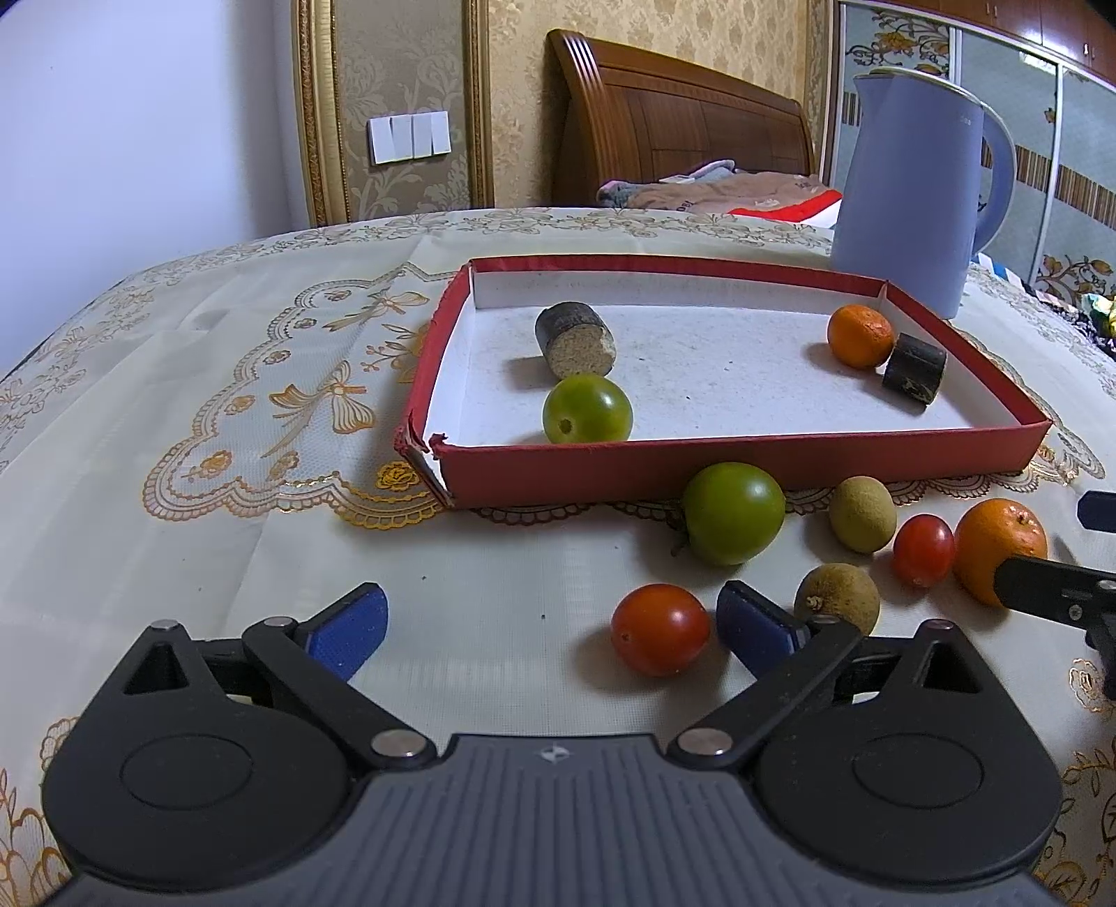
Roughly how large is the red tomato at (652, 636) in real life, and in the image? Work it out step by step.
Actual size ≈ 2.5 cm
Opposite edges: (628, 665), (689, 592)
Size in the image = √((689 - 628)² + (665 - 592)²) = 95 px
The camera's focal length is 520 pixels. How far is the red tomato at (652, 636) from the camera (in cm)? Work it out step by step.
Depth = focal length × actual size / size in the image = 520 × 2.5 / 95 = 13.7 cm
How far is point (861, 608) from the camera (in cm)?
12.5
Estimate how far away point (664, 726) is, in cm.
12.3
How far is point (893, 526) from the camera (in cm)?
15.9
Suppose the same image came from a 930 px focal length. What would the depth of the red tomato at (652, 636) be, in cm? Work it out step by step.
Depth = focal length × actual size / size in the image = 930 × 2.5 / 95 = 24.5 cm
